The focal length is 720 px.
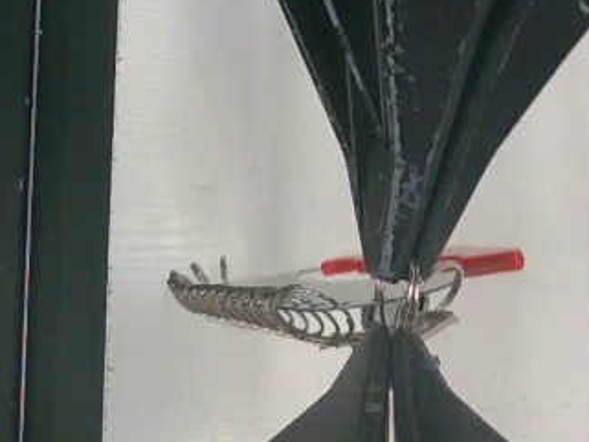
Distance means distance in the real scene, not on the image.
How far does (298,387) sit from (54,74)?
0.634 feet

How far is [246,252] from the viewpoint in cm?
37.0

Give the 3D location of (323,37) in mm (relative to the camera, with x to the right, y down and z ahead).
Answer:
(7, -40, 160)

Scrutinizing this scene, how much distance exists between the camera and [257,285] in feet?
1.21

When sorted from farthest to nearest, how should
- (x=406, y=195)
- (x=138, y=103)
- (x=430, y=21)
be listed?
(x=138, y=103), (x=406, y=195), (x=430, y=21)

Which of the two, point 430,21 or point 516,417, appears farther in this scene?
point 516,417

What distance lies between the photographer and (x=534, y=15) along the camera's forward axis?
0.11m

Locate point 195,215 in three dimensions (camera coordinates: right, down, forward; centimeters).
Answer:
(-4.8, -0.2, 36.8)

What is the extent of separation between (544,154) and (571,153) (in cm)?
1.9

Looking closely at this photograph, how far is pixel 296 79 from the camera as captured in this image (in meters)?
0.39

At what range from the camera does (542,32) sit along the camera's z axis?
11.6 centimetres

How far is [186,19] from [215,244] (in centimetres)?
11.5

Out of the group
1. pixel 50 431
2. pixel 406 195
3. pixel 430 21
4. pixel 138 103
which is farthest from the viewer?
pixel 138 103

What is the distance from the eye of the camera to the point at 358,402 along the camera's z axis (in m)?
0.10

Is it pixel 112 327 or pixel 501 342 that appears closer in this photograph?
pixel 112 327

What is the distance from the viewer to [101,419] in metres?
0.35

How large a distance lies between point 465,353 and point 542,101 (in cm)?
15.4

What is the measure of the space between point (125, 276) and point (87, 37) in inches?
4.62

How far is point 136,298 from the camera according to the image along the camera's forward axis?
359 mm

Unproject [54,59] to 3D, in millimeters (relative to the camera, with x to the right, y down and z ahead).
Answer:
(-113, -76, 365)

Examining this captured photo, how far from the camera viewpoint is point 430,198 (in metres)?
0.15

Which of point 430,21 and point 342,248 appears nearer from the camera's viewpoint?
point 430,21

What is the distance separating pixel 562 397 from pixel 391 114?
32.0cm
